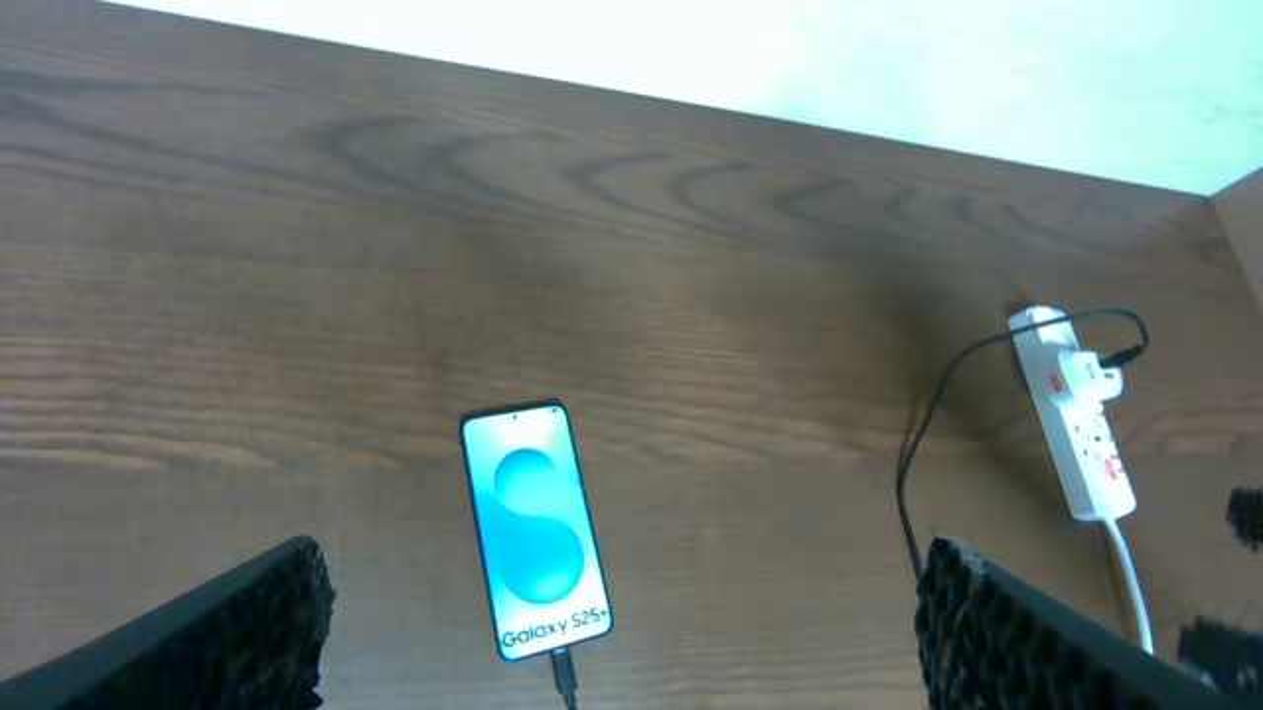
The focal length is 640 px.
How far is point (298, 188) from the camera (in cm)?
47.2
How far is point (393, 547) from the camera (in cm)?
40.3
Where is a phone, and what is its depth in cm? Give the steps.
Position in the image: (527, 496)
Opposite edges: (513, 406), (557, 645)
Apparent size = √((557 − 513)² + (645 − 406)²) = 243 px
Real size ≈ 15.9 cm
Depth = focal length × real size / apparent size = 640 × 15.9 / 243 = 41.9 cm
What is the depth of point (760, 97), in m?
0.632
